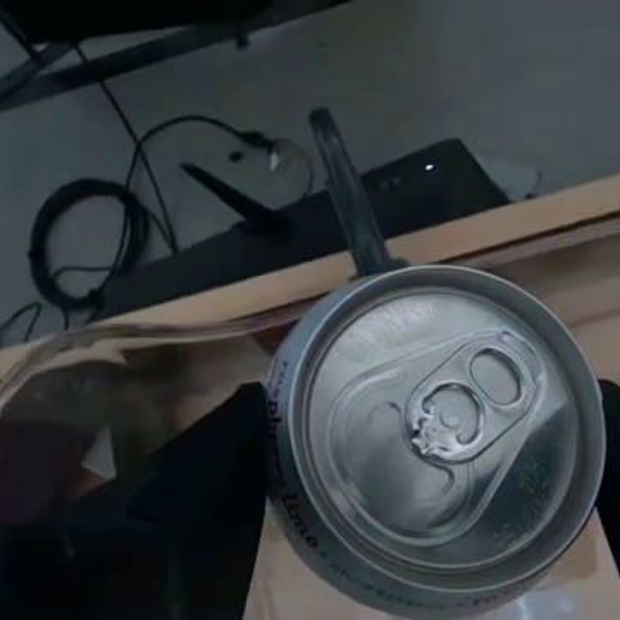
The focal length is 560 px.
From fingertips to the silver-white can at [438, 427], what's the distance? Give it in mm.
around 18 mm
